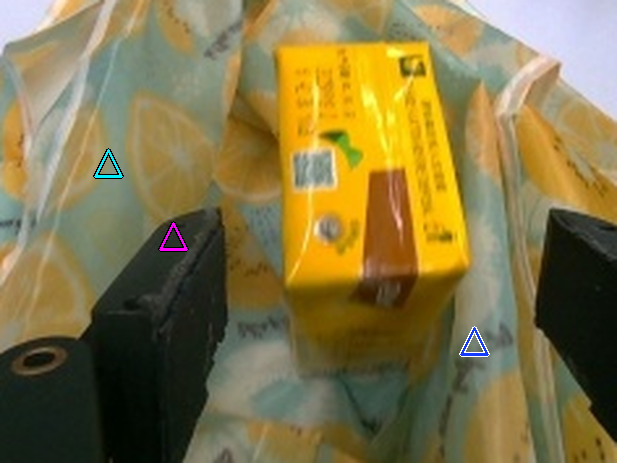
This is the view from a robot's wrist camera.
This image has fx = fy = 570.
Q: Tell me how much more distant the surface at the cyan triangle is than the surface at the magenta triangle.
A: 6.7 cm
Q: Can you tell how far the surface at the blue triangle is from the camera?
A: 14.3 cm
